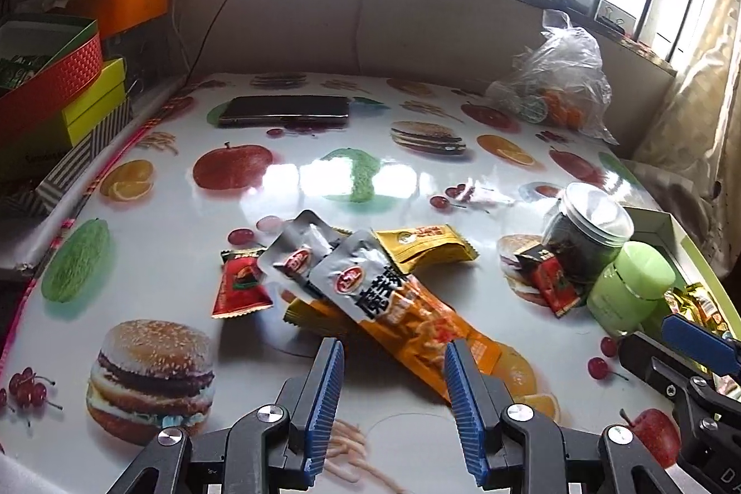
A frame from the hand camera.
> With the phone as reference, answer right or left: where is the gold packet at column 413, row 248 in the image?
Right.
> To get the phone to the orange snack bag at column 391, row 306, which way does it have to go in the frame: down or up?
Down.
> Is the gold packet too wide for the robot's fingers, which open to 1 cm?
Yes.
> Would getting the phone to the green jar involve moving it closer to the camera or farther from the camera?
Closer.
> Hey, in this wrist-cam shot, is the gold packet down or up from the phone?
Down.
> The green jar is the target. Which way does the orange snack bag at column 391, row 306 have to move in the image to reach it, right or left?
Right.
> Does the phone need to move down or up in the image so that it reaches the green jar?
Down.
